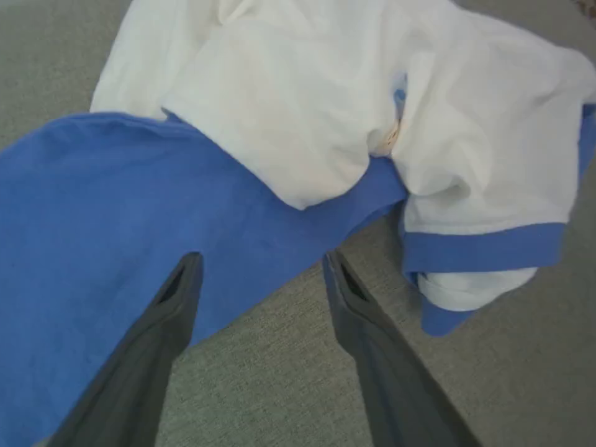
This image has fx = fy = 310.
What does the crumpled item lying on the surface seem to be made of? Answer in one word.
Fabric

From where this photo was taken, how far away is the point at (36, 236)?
14.0 cm

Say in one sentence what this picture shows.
A gripper's two dark fingers are held over a rumpled blue and white piece of cloth on a greyish surface.

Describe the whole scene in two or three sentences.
Crumpled blue and white cloth, which looks like clothing, lies on a plain greyish surface. The white part is bunched and folded over the blue part, and a blue band crosses the white cloth on the right. Two dark gripper fingers reach in from the bottom of the view.

